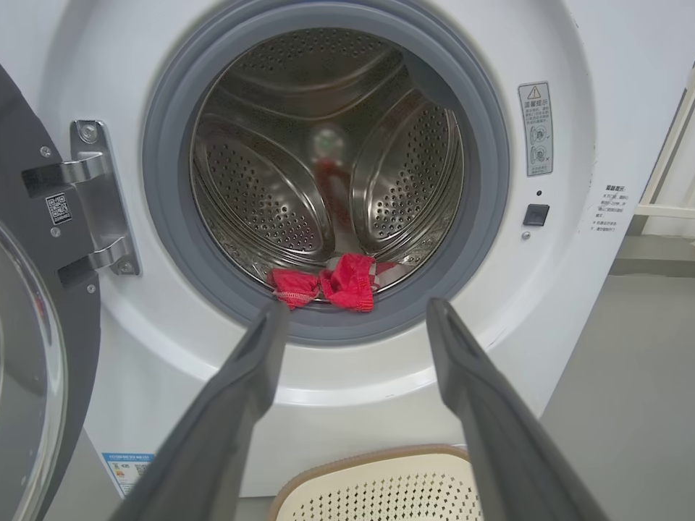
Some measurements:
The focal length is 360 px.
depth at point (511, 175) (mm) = 322
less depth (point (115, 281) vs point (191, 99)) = point (191, 99)
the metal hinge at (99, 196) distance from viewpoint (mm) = 289
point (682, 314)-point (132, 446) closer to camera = point (132, 446)
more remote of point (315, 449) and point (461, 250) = point (315, 449)
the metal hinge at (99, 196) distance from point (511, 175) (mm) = 359
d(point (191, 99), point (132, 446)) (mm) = 414
